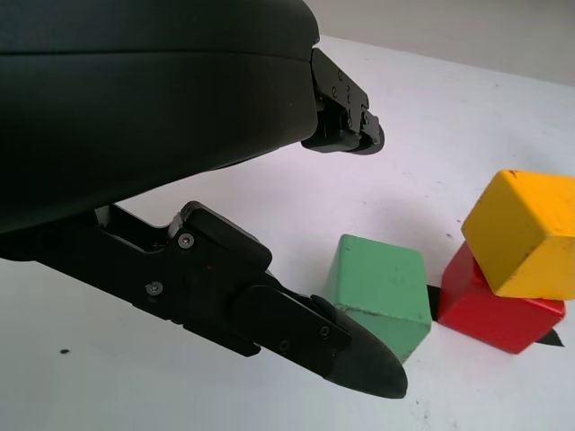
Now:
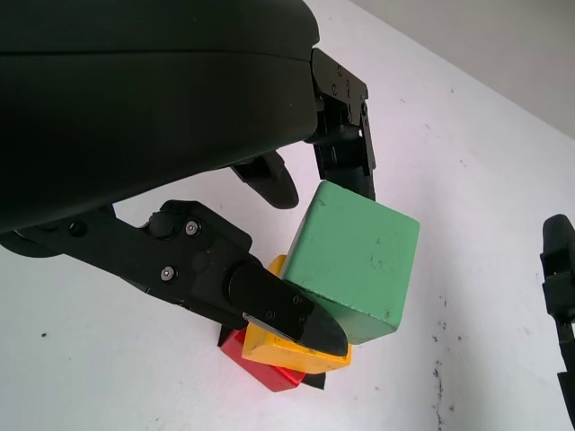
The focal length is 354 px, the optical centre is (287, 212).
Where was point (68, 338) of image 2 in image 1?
hidden
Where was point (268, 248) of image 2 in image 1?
[423, 228]
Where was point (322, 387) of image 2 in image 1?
[559, 344]
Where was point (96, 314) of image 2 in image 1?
hidden
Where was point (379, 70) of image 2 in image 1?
[428, 72]
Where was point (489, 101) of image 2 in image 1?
[533, 71]
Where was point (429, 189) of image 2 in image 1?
[531, 150]
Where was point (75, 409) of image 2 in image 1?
[336, 408]
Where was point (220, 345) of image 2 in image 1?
[435, 320]
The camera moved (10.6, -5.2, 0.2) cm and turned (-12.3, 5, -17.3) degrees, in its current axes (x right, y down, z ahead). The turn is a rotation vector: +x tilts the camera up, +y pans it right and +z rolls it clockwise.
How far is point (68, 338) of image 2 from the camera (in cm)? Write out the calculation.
In image 1: hidden, so can't triangulate
Estimated depth ≈ 21.7 cm
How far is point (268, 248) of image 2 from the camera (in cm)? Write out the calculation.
In image 1: (423, 228)
Lens distortion: small
Without the rotation = (423, 228) rotated by (12.3, -5, 17.3) degrees = (390, 188)
Parallax in x = 390 − 268 = 122 px
Pixels from centre = 390 − 287 = 103 px
Depth = (focal length × move right − pixels from centre × move ahead) / parallax = (354 × 10.6 − 103 × 0.2) / 122 = (3752.4 − 20.6) / 122 = 3731.8 / 122 = 30.6 cm
